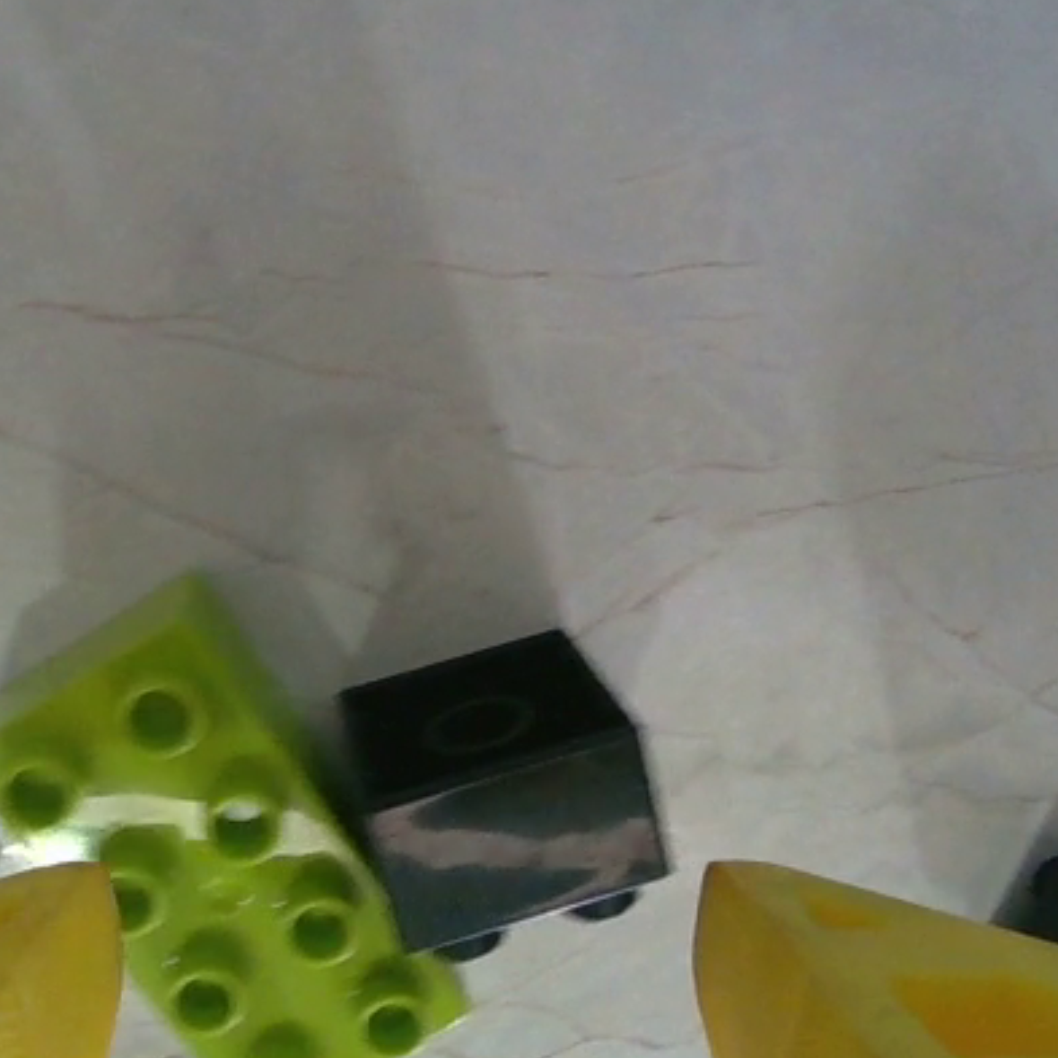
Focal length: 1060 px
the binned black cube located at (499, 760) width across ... 30 millimeters
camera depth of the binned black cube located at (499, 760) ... 111 millimeters
